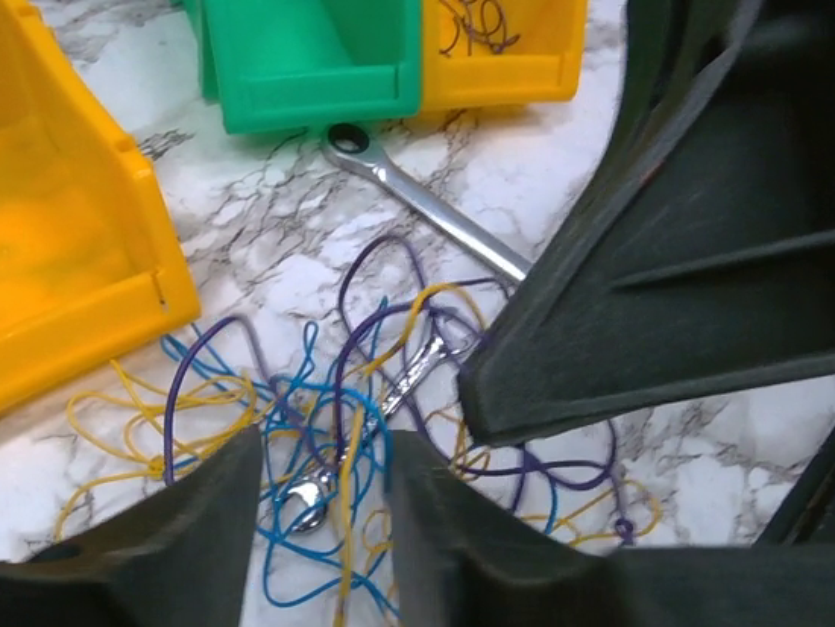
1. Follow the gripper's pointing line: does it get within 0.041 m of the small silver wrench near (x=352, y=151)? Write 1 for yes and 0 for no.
0
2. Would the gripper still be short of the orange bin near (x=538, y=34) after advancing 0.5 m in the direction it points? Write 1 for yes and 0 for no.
0
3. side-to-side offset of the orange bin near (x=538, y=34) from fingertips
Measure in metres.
right 0.133
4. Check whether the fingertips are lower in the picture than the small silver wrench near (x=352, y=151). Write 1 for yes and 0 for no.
1
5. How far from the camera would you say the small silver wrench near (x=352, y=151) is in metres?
0.359
